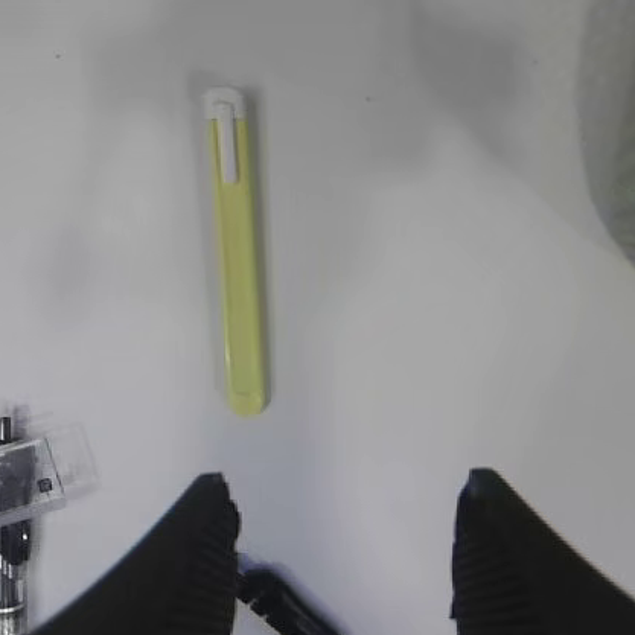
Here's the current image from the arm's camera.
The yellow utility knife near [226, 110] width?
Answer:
1.5 centimeters.
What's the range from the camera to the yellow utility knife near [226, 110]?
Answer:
28.7 centimeters.
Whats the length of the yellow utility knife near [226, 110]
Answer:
12.7 centimeters.
